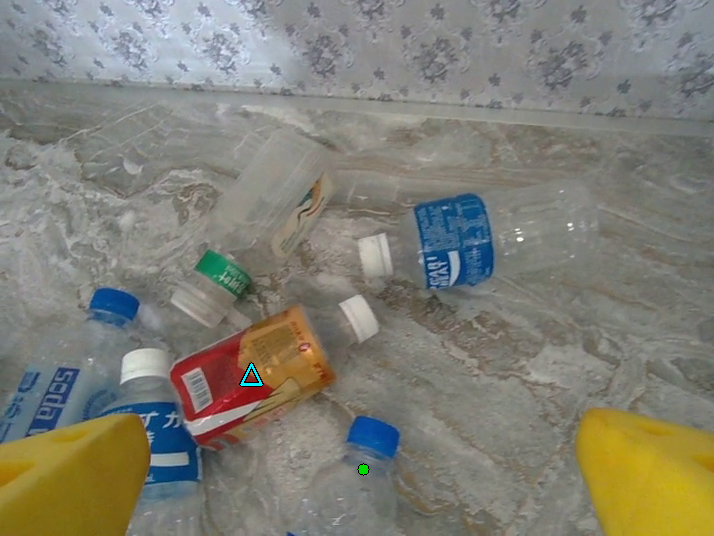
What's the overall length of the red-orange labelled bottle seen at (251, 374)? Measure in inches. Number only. 5.1
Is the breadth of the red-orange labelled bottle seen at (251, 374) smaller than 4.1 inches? yes
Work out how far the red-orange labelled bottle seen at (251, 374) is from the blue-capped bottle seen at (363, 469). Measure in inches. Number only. 3.3
